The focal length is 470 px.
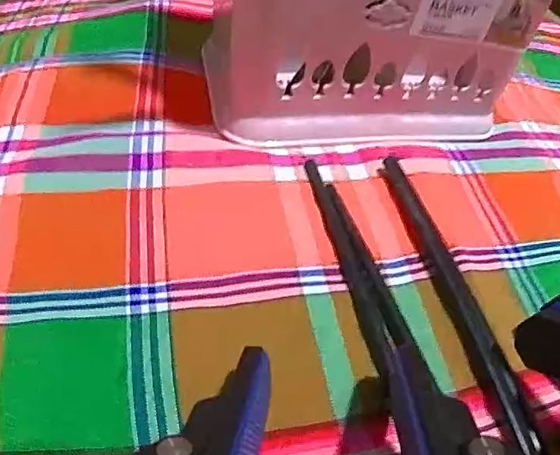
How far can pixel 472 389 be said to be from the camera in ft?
0.439

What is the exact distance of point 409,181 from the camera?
19.2 cm

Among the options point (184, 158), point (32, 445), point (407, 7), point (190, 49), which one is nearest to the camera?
point (32, 445)

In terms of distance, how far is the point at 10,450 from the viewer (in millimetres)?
107

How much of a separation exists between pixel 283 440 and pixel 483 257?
104 mm

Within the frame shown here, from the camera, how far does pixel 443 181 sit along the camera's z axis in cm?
19.5

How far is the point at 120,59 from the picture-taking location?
0.726 feet

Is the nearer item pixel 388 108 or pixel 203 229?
pixel 203 229

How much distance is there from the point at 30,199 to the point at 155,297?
2.64 inches

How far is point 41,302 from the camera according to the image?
137 millimetres

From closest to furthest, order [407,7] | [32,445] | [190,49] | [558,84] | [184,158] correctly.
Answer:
[32,445]
[407,7]
[184,158]
[190,49]
[558,84]

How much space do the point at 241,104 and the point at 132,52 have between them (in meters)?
0.084

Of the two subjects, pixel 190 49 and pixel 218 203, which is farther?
pixel 190 49

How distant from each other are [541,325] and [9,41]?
11.55 inches

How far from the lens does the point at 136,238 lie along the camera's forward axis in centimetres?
15.8

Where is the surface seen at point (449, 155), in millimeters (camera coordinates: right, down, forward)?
(79, -34, 208)

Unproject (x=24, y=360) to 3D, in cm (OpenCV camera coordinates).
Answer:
(-8.0, 4.0, 12.4)

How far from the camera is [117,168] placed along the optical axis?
17.7cm

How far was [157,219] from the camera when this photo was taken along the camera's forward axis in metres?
0.165

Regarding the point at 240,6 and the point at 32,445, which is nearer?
the point at 32,445

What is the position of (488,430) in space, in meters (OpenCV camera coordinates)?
(0.063, 0.063, 0.124)

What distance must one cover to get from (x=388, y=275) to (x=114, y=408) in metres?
0.100

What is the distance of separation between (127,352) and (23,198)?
0.077 meters
